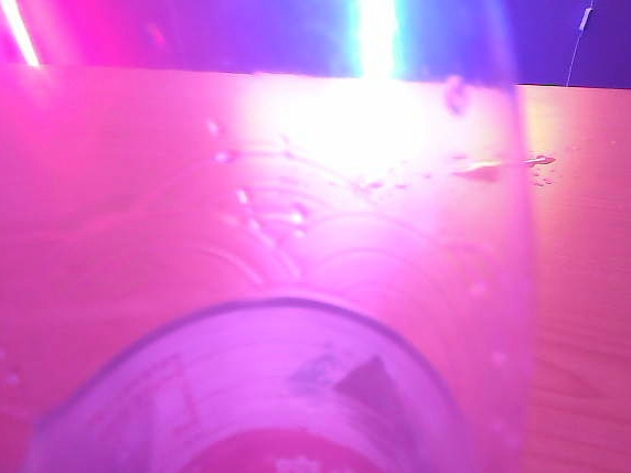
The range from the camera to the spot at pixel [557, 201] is 0.335 m.
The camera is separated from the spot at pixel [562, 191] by 0.345 m.
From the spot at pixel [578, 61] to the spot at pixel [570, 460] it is 1.549 m.
